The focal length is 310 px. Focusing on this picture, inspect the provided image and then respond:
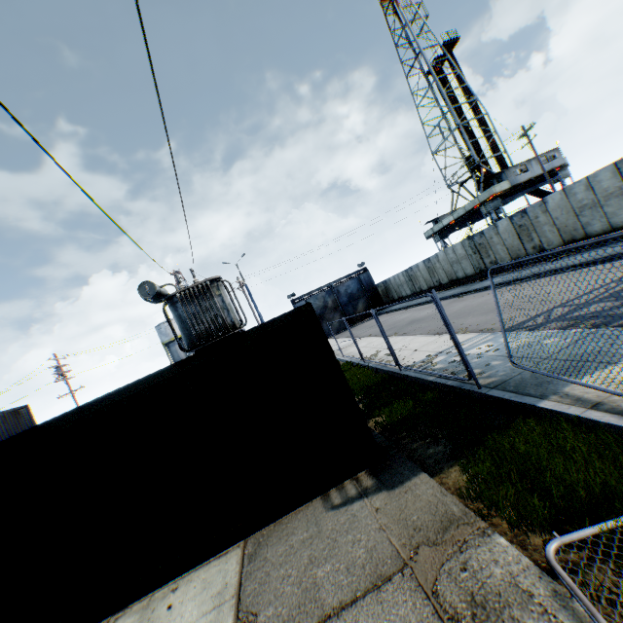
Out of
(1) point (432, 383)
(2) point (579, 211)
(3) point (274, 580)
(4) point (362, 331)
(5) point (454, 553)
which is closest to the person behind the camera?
(5) point (454, 553)

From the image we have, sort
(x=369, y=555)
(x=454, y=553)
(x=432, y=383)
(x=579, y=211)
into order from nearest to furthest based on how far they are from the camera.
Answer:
1. (x=454, y=553)
2. (x=369, y=555)
3. (x=432, y=383)
4. (x=579, y=211)

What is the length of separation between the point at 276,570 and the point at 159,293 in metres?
13.0

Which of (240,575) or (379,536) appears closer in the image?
(379,536)

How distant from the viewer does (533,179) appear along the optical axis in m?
30.9

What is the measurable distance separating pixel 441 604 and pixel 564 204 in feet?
65.7

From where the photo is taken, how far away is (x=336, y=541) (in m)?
3.99

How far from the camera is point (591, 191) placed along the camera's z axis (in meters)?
15.0

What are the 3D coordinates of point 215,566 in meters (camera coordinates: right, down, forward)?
(-1.42, 3.77, 4.61)

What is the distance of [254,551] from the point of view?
4.54 m

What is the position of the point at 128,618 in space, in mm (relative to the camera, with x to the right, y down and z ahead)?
(-2568, 4298, 4359)

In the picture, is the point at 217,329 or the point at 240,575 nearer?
the point at 240,575

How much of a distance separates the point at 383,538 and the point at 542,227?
66.9 ft

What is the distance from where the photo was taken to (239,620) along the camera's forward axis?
3.48m

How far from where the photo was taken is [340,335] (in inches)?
1382

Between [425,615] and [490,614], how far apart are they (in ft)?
1.71

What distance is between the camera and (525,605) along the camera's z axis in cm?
241

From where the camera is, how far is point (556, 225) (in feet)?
56.4

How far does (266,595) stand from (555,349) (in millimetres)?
6779

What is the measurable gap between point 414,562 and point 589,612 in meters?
1.46

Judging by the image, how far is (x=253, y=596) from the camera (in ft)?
12.2

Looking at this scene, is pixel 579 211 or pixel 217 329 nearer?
pixel 217 329

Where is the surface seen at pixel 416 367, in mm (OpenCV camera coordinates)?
(3165, 1693, 9422)
